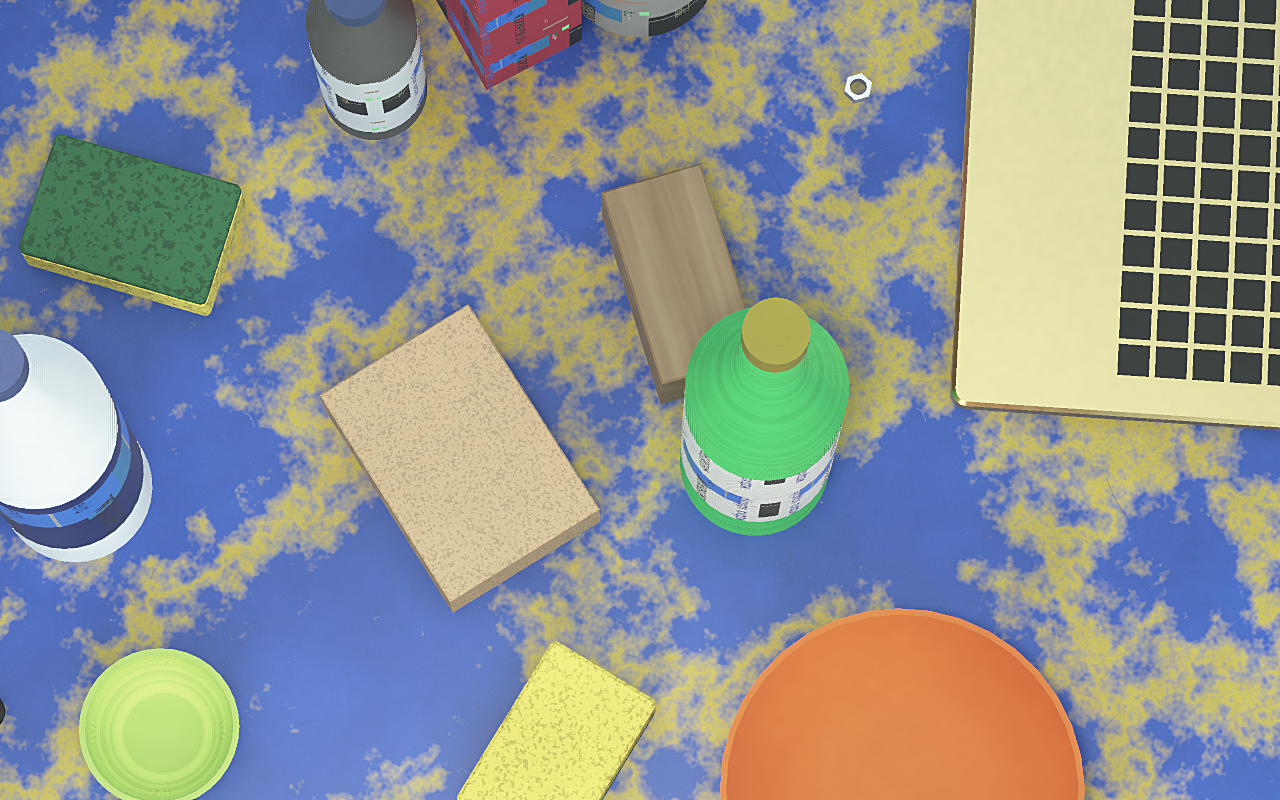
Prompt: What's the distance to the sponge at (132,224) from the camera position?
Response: about 2.12 m

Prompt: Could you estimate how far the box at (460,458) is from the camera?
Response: about 2.09 m

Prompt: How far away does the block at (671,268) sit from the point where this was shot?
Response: about 2.10 m

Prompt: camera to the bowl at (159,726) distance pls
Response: about 2.09 m

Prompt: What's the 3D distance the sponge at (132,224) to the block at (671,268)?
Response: about 0.27 m

